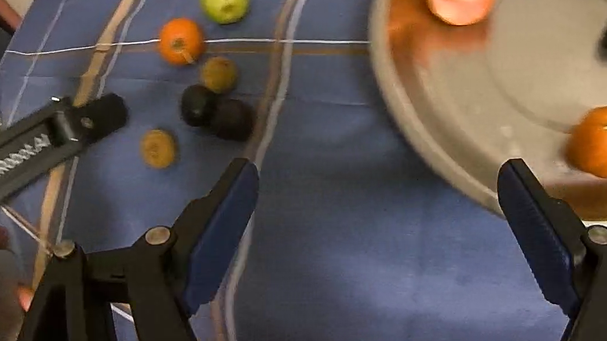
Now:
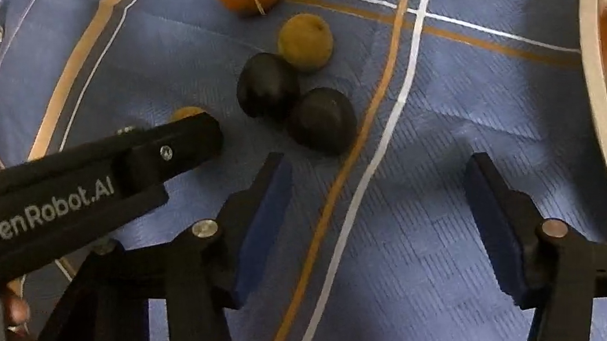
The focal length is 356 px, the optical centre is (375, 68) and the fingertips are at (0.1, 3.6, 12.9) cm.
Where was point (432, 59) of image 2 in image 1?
[301, 69]
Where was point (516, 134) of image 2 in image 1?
[356, 104]
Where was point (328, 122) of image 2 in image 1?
[234, 120]
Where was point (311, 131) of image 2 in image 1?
[224, 127]
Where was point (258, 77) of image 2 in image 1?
[189, 100]
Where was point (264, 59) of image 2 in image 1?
[192, 89]
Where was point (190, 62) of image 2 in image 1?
[151, 104]
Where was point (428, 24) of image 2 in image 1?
[296, 47]
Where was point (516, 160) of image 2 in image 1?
[354, 121]
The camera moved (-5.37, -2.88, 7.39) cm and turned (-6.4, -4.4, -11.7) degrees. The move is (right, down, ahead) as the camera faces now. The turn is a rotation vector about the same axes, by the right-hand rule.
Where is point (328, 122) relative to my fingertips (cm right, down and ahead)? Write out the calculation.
In image 1: (234, 120)
Lens distortion: small
Corrected for the turn = (234, 120) rotated by (6.4, 4.4, 11.7) degrees = (262, 53)
Shift in y = 53 - 122 = -69 px
Pixels from centre = 53 - 68 = -15 px
Depth = (focal length · move down - pixels from centre · move ahead) / shift = (356 · (-2.88) - (-15) · 7.39) / (-69) = (-1025.28 - (-110.85)) / (-69) = -914.43 / (-69) = 13.3 cm
Right of the camera = (x - centre x) · depth / focal length = (328 - 375) · 13.3 / 356 = -1.8 cm
Down from the camera = (y - centre y) · depth / focal length = (122 - 68) · 13.3 / 356 = 2.0 cm
Offset = (right, down, depth) - fingertips = (-1.8, 2.0, 13.3) - (0.1, 3.6, 12.9) = (-1.9, -1.6, 0.4) cm
If I closed now, would that point be between the fingertips? maybe
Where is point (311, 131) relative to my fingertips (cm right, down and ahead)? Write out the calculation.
In image 1: (224, 127)
Lens distortion: large, but it has little effect on this depth
Corrected for the turn = (224, 127) rotated by (6.4, 4.4, 11.7) degrees = (252, 58)
Shift in y = 58 - 131 = -73 px
Pixels from centre = 58 - 68 = -10 px
Depth = (focal length · move down - pixels from centre · move ahead) / shift = (356 · (-2.88) - (-10) · 7.39) / (-73) = (-1025.28 - (-73.9)) / (-73) = -951.38 / (-73) = 13.0 cm
Right of the camera = (x - centre x) · depth / focal length = (311 - 375) · 13.0 / 356 = -2.3 cm
Down from the camera = (y - centre y) · depth / focal length = (131 - 68) · 13.0 / 356 = 2.3 cm
Offset = (right, down, depth) - fingertips = (-2.3, 2.3, 13.0) - (0.1, 3.6, 12.9) = (-2.4, -1.3, 0.1) cm
If I closed now, would that point be between the fingertips? maybe
